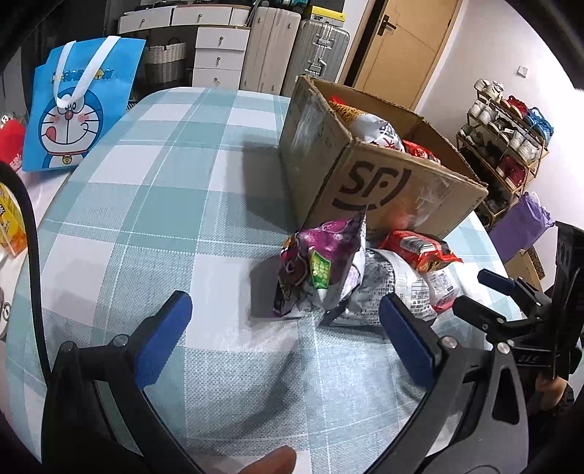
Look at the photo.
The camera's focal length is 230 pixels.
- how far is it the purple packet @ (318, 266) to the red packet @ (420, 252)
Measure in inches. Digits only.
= 4.7
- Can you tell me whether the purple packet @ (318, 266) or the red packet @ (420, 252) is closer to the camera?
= purple packet
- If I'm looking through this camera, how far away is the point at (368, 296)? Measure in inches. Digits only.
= 6.6
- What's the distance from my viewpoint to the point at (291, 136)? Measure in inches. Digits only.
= 11.4
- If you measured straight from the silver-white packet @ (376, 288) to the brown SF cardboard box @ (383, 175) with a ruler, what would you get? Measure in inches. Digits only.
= 3.8
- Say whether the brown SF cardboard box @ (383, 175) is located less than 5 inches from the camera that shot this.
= no
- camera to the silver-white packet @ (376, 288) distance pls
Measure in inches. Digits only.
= 6.6
